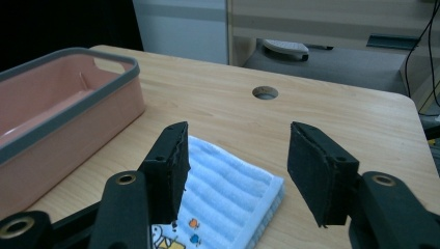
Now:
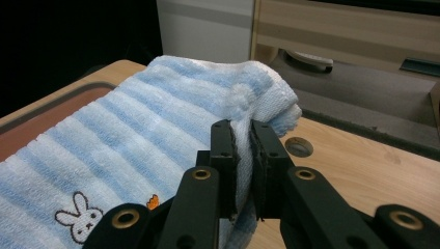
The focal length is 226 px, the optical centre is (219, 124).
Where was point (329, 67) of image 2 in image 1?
[305, 56]
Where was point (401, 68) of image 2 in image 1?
[367, 45]
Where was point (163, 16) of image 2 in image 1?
[140, 18]
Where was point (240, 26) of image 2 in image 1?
[215, 20]
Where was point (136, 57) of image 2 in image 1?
hidden
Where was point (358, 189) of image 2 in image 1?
[318, 116]
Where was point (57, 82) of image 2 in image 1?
hidden
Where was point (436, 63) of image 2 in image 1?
[397, 37]
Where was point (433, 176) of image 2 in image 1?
[382, 102]
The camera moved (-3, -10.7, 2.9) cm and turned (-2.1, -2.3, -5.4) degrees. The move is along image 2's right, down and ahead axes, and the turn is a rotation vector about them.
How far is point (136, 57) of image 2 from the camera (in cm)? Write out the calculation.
Match in image 1: hidden, so can't triangulate
Depth ≈ 151.7 cm
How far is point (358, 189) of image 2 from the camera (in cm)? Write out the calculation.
Match in image 1: (318, 116)
Lens distortion: small
Without the rotation = (318, 116) rotated by (2.1, 2.3, 5.4) degrees = (330, 117)
Shift in y = 117 - 189 = -72 px
Pixels from centre = 117 - 124 = -7 px
Depth = (focal length · move down - pixels from centre · move ahead) / shift = (226 · (-10.7) - (-7) · 2.9) / (-72) = (-2418.2 - (-20.3)) / (-72) = -2397.9 / (-72) = 33.3 cm
